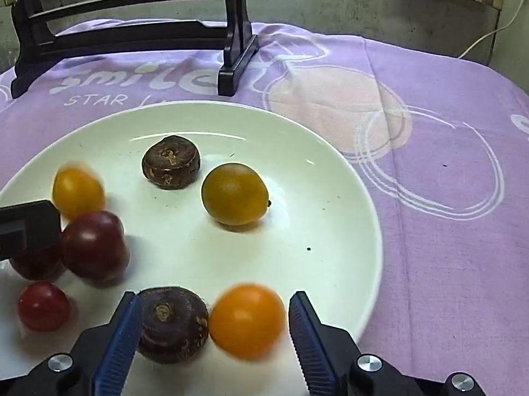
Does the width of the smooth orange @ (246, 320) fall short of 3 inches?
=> yes
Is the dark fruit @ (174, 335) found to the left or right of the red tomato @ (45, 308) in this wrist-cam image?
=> right
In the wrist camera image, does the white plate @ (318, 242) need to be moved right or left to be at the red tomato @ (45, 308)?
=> left
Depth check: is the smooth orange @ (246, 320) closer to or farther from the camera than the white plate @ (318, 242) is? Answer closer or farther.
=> closer
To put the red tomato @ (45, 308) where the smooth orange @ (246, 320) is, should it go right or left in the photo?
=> right
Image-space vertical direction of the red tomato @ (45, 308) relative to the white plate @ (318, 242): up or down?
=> down
